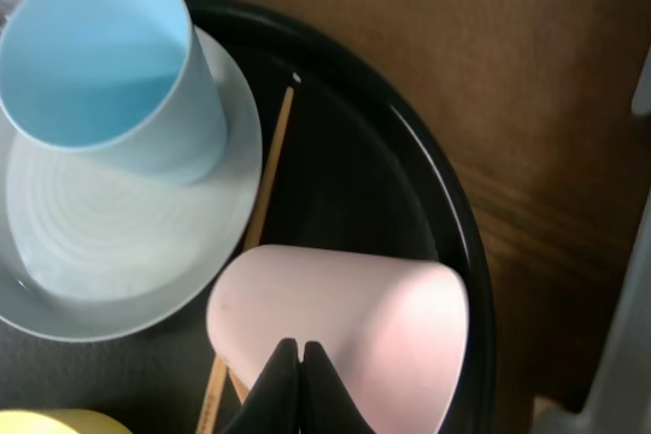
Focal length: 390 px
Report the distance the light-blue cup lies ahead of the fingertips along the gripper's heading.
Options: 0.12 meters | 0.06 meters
0.12 meters

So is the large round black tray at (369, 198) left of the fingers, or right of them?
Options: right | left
right

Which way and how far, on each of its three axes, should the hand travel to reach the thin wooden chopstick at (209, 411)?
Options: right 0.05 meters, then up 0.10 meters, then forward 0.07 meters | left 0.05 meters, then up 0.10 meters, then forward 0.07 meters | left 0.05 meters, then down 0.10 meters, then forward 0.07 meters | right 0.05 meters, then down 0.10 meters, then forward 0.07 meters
left 0.05 meters, then down 0.10 meters, then forward 0.07 meters

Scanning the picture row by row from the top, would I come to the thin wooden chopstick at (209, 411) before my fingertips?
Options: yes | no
no

